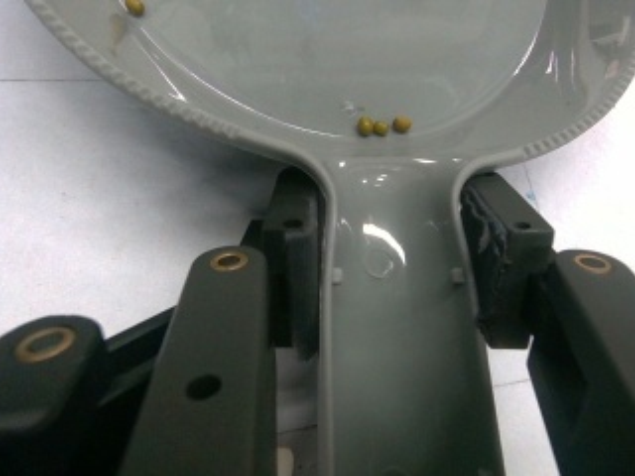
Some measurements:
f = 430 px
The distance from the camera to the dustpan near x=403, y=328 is eight centimetres.
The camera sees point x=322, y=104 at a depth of eleven centimetres.
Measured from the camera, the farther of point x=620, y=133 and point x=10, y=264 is point x=620, y=133.
